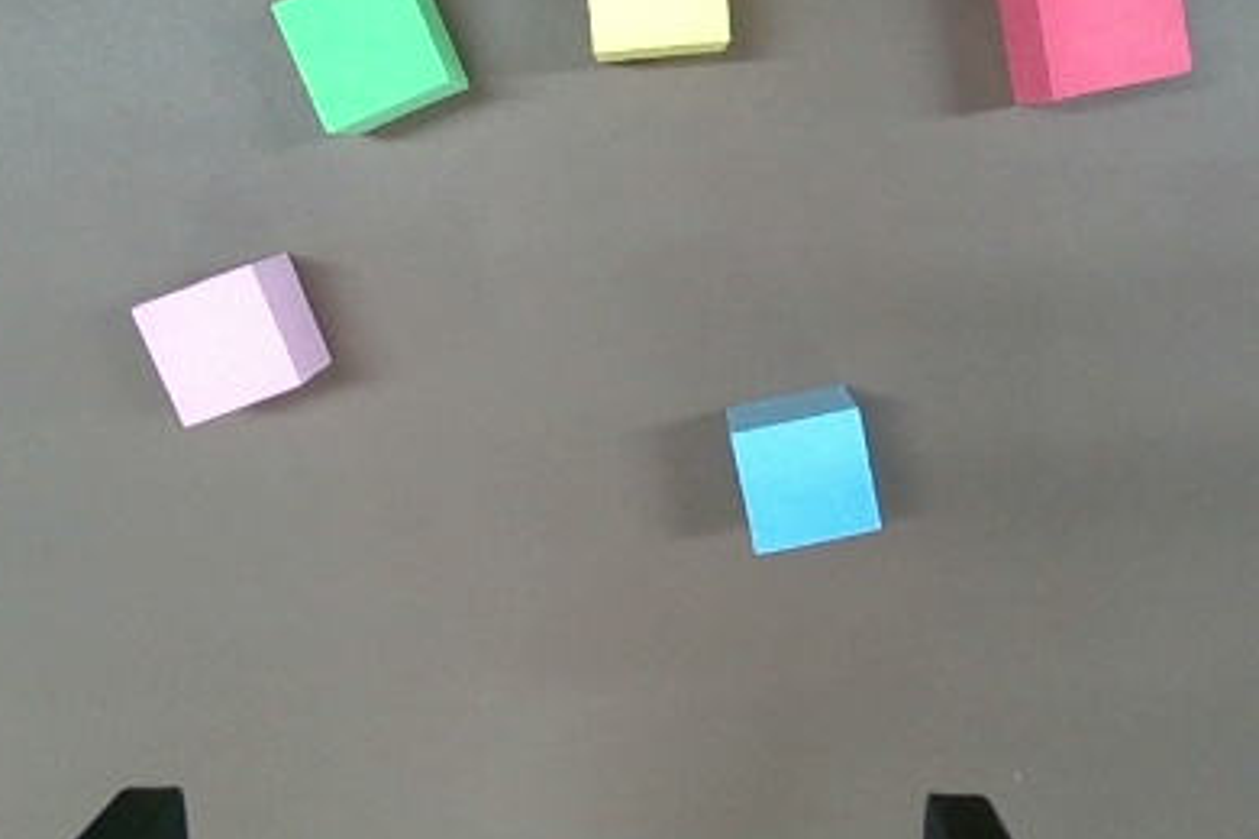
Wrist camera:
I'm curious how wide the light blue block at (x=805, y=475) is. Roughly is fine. 59 millimetres
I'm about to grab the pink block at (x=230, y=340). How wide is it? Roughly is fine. 75 millimetres
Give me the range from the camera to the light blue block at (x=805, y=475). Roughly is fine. 579 millimetres
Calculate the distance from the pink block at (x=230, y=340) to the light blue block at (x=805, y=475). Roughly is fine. 270 millimetres
